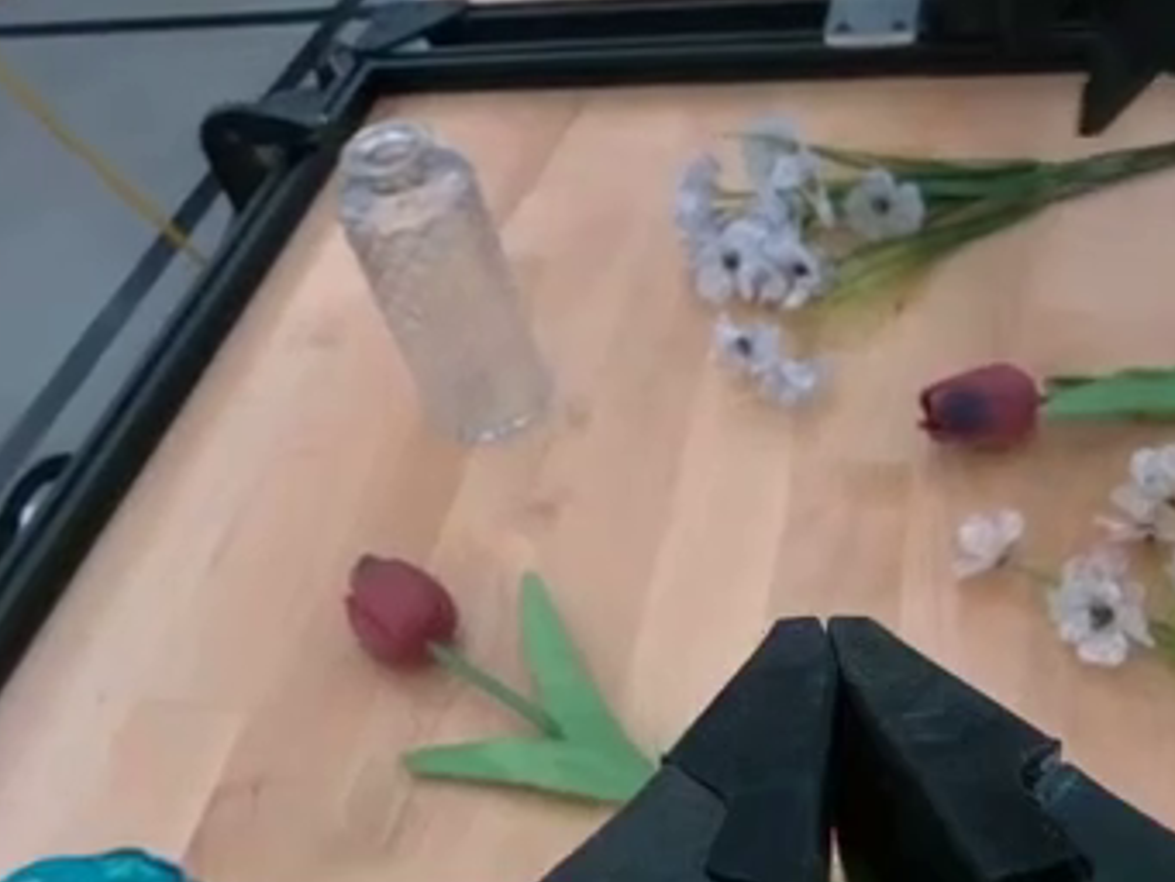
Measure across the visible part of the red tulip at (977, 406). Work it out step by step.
Physical size ≈ 4.4 cm
Edges: (921, 406), (1038, 406)
Size in the image = 1038 - 921 = 117 px
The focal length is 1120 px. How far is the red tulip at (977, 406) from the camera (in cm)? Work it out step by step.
Depth = focal length · physical size / size in the image = 1120 · 4.4 / 117 = 42.1 cm
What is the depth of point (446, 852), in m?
0.369
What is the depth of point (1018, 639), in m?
0.390
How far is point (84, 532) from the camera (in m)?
0.480
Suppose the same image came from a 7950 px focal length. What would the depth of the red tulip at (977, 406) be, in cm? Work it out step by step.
Depth = focal length · physical size / size in the image = 7950 · 4.4 / 117 = 299.0 cm
